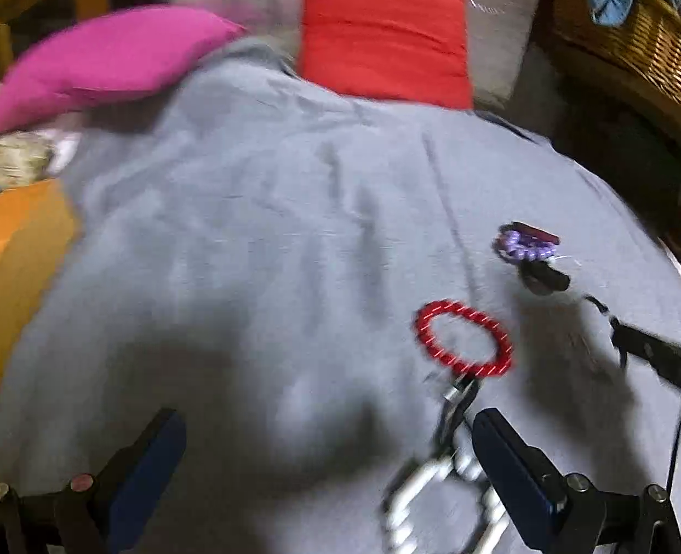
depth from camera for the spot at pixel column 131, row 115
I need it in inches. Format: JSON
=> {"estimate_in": 15.1}
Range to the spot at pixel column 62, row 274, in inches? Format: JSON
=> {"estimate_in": 8.2}
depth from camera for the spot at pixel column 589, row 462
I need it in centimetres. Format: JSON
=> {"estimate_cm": 14.8}
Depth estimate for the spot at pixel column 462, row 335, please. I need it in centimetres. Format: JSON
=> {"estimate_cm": 20.7}
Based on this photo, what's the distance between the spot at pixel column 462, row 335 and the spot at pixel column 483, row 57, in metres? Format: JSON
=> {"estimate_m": 0.895}
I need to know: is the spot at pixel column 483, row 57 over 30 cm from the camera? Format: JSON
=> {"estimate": true}
